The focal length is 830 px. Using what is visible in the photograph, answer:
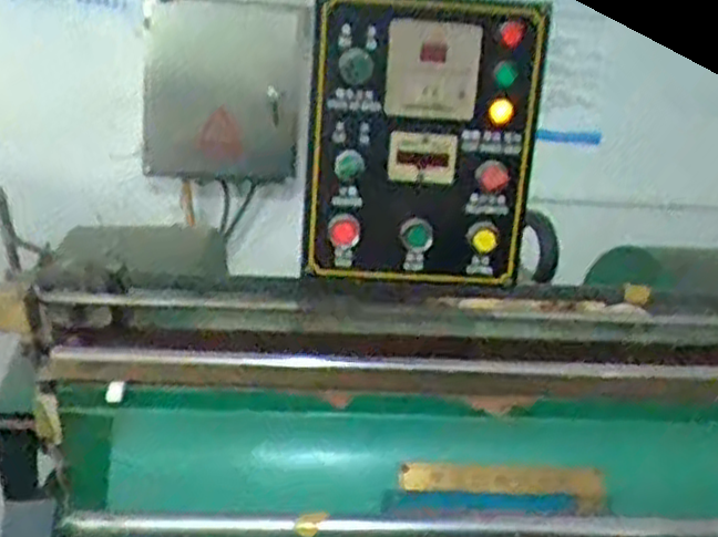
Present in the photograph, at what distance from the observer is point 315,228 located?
0.721 metres

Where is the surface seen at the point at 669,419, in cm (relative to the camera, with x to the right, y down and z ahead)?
(33.1, 16.1, 88.7)

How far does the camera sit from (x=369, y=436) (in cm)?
91.2

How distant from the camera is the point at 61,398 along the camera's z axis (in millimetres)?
866

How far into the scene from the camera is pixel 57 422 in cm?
87.9

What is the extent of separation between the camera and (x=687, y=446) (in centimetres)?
90.9

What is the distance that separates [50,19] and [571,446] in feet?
5.687

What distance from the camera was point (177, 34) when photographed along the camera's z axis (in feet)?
6.539

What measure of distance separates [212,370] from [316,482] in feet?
0.541

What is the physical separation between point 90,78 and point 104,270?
1346 mm

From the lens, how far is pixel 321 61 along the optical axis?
0.685 metres

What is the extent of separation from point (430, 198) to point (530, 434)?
36.4cm

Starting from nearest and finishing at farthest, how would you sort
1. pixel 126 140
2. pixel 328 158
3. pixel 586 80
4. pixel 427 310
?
1. pixel 328 158
2. pixel 427 310
3. pixel 126 140
4. pixel 586 80

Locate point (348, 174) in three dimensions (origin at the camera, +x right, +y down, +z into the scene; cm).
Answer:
(-0.9, -7.9, 69.5)

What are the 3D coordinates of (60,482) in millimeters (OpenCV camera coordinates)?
(-328, 235, 913)

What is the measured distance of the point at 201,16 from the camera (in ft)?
6.395

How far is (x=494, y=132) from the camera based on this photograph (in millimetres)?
702

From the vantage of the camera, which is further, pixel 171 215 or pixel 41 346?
pixel 171 215

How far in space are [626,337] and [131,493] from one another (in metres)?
0.583

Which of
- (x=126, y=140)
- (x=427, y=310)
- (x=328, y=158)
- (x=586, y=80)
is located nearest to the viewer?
(x=328, y=158)

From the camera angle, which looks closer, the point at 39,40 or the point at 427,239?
the point at 427,239

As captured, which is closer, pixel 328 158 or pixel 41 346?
pixel 328 158

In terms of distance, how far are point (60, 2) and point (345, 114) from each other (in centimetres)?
165.5
